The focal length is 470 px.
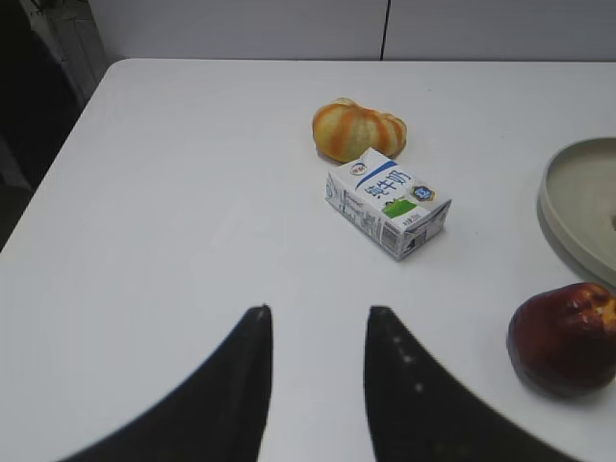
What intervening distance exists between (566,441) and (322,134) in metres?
0.323

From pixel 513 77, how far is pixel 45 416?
1.993 ft

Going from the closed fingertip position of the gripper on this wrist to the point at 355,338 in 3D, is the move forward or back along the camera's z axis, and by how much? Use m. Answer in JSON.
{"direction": "forward", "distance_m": 0.238}

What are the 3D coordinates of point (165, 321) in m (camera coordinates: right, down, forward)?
(-0.113, 0.084, 0.375)

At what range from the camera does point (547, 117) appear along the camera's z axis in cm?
54.3

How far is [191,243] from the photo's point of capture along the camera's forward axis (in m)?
0.429

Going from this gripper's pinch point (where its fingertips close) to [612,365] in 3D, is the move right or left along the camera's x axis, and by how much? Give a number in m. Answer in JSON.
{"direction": "right", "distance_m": 0.179}

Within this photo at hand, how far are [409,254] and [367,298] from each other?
5.9 cm

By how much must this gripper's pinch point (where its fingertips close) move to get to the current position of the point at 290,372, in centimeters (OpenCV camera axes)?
(-1.6, 7.8, 22.4)

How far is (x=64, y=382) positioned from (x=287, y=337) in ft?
0.541

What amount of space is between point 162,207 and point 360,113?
0.216 meters

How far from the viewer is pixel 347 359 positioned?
347 millimetres

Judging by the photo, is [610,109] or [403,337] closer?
[403,337]

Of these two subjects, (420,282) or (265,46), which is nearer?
(420,282)

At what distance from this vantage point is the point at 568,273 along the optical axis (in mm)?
392

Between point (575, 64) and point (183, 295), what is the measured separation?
57.4cm

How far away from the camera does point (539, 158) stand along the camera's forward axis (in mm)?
493

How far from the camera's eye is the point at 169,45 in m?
0.650

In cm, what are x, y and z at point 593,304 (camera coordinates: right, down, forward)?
(17.2, 5.4, 28.8)

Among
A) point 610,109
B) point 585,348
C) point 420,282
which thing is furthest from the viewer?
point 610,109

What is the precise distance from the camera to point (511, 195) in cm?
45.8

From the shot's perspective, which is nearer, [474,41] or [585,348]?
[585,348]

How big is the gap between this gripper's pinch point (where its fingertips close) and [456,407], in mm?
49

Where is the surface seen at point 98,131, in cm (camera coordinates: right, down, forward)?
(-24.1, -9.7, 55.0)

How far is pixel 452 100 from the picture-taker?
0.572 metres

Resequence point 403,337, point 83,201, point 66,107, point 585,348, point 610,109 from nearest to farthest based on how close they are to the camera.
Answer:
point 403,337 < point 585,348 < point 83,201 < point 610,109 < point 66,107

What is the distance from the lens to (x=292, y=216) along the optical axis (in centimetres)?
44.9
